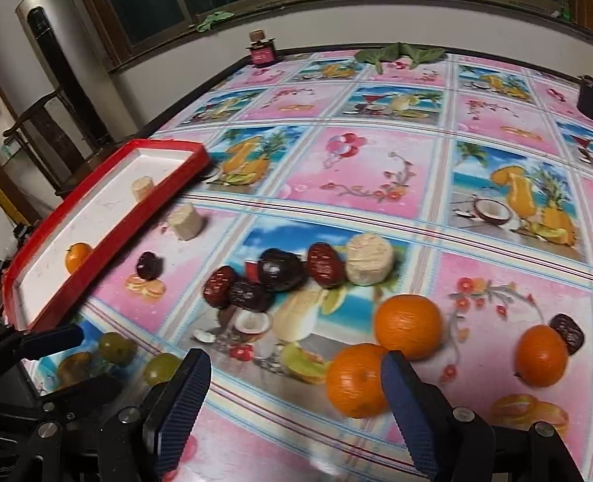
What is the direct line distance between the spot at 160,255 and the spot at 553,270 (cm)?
32 centimeters
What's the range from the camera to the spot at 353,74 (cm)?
46 centimeters
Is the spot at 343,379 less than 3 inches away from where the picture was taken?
no
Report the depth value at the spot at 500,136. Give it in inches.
11 inches
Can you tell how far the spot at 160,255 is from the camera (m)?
0.26 meters
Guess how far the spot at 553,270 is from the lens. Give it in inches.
6 inches
